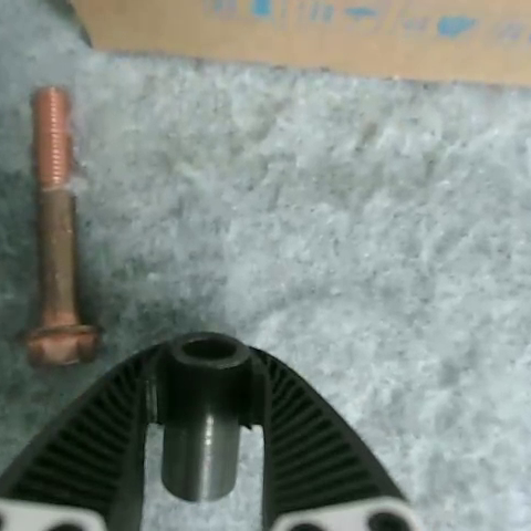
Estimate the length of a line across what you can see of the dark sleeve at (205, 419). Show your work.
Real span ≈ 3.6 cm
Endpoints: (205, 333), (205, 500)
Span in pixels = 500 − 333 = 167 px
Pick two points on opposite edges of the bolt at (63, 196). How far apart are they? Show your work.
Real span ≈ 7.3 cm
Endpoints: (63, 89), (63, 364)
Span in pixels = 364 − 89 = 275 px
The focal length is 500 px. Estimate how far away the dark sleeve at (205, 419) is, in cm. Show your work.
Distance = focal length × real span ÷ span in pixels = 500 × 3.6 ÷ 167 = 10.8 cm
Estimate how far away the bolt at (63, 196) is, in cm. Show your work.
Distance = focal length × real span ÷ span in pixels = 500 × 7.3 ÷ 275 = 13.3 cm
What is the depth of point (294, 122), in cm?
14.0
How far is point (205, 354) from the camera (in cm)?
11.6
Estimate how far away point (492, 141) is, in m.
0.140
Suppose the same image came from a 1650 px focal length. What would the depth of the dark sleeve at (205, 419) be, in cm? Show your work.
Distance = focal length × real span ÷ span in pixels = 1650 × 3.6 ÷ 167 = 35.6 cm
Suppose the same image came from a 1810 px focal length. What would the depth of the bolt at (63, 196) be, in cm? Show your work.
Distance = focal length × real span ÷ span in pixels = 1810 × 7.3 ÷ 275 = 48.0 cm
